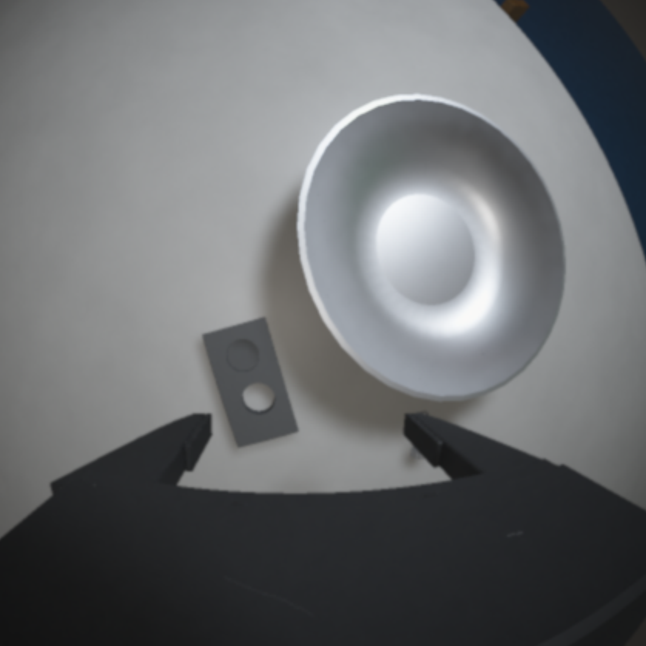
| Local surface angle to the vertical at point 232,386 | 90° |
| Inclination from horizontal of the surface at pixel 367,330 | 44° |
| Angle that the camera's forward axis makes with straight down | 9° |
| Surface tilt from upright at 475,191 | 58° |
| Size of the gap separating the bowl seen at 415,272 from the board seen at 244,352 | 0.04 m |
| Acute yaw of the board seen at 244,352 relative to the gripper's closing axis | 73° |
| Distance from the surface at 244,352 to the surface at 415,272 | 0.12 m |
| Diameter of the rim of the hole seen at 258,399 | 0.02 m |
